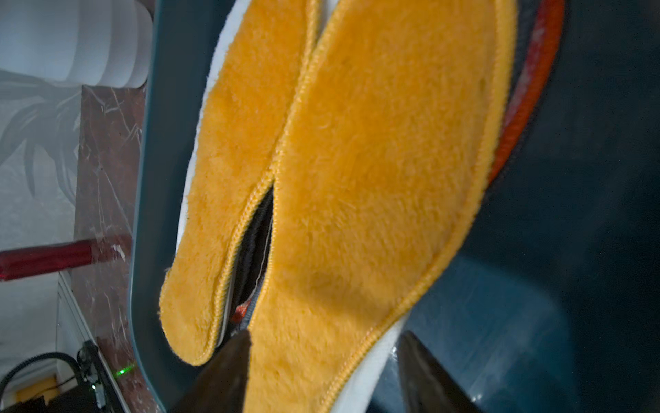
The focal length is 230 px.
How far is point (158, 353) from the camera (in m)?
0.18
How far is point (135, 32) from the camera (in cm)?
25.2
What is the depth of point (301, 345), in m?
0.11
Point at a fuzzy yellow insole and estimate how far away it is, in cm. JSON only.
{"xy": [388, 142], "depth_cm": 8.1}
